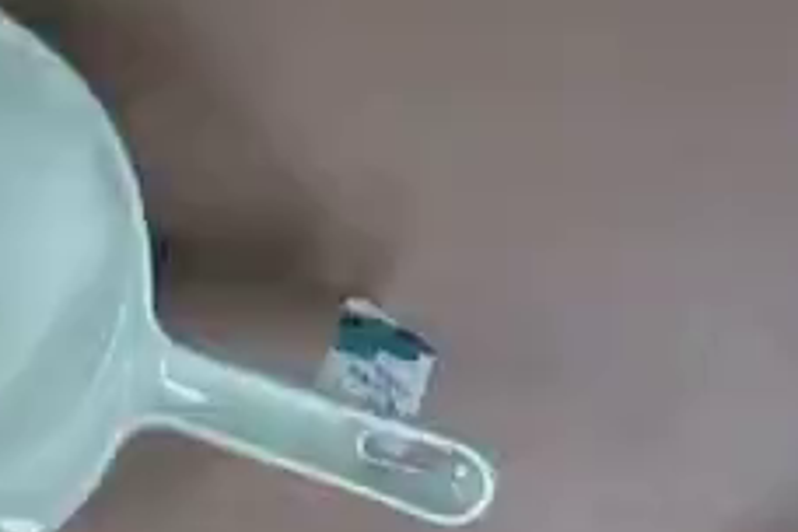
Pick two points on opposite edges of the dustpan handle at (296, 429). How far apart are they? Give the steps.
Actual size ~ 14.0 cm
Opposite edges: (158, 381), (488, 497)
Size in the image = sqrt((488 - 158)**2 + (497 - 381)**2) = 350 px
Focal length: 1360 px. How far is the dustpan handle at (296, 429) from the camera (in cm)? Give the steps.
Distance = focal length * actual size / size in the image = 1360 * 14.0 / 350 = 54.4 cm
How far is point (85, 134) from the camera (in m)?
0.507
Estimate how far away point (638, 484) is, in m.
0.538
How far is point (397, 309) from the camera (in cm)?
52.4
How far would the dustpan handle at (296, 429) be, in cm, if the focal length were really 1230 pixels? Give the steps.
Distance = focal length * actual size / size in the image = 1230 * 14.0 / 350 = 49.2 cm
